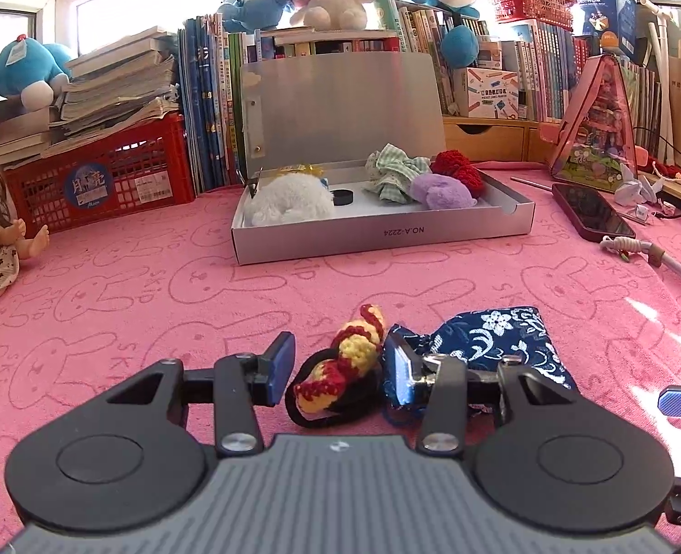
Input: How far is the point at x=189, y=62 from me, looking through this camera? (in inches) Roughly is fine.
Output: 16 in.
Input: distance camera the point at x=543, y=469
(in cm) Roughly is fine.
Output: 5 cm.
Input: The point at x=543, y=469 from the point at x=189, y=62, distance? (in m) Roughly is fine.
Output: 0.57 m.
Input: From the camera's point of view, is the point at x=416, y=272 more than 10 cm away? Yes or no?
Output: Yes.
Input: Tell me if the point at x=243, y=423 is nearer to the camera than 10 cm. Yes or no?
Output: Yes.
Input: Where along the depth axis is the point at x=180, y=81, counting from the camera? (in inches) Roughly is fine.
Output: 16 in.
